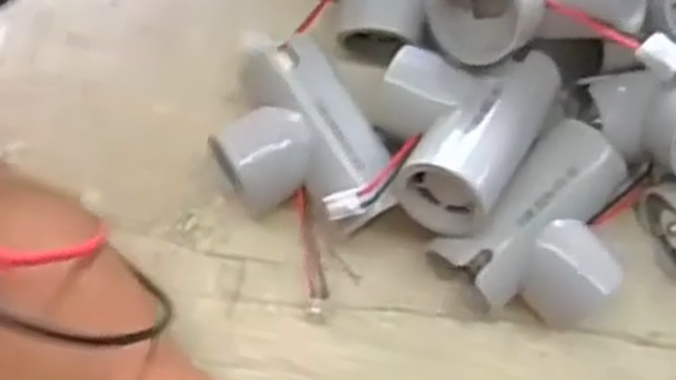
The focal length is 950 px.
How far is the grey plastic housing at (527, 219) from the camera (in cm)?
34.8
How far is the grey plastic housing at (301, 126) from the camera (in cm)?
35.2
